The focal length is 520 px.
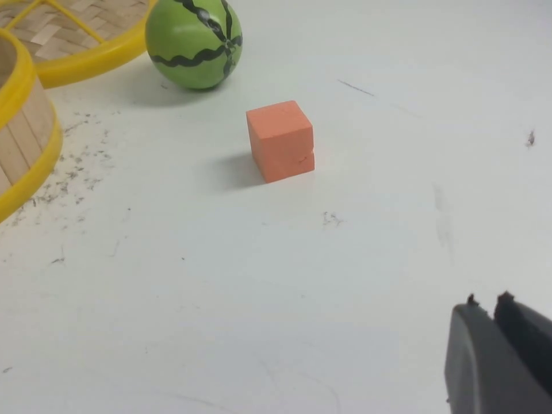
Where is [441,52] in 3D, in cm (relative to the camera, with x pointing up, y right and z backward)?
(13.3, 14.2, -44.9)

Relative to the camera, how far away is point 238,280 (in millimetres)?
287

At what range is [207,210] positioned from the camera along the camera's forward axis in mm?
331

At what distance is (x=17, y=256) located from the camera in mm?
316

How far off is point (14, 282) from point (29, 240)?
33 mm

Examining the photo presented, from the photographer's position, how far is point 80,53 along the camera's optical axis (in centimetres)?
47.1

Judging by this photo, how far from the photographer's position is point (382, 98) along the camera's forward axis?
0.406 metres

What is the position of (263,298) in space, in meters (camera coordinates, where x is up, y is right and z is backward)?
(-0.049, -0.007, -0.277)

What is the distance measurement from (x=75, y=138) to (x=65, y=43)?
0.417ft

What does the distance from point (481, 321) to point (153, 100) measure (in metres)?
0.380

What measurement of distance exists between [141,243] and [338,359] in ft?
0.458

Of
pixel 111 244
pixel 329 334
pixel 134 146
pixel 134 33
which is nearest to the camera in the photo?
pixel 329 334

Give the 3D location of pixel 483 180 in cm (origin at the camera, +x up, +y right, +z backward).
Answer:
(1.6, 13.0, -32.7)

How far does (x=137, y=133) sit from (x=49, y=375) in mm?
202

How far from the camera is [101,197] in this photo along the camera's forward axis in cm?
35.0

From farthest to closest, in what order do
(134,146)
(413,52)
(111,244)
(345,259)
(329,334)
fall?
(413,52) > (134,146) > (111,244) > (345,259) > (329,334)

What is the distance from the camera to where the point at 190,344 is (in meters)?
0.260

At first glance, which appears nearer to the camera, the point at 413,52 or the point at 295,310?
the point at 295,310

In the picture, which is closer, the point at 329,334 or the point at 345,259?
the point at 329,334

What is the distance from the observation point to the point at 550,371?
85mm

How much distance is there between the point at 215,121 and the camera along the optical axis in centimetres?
40.4

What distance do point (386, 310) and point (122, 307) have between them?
140 millimetres
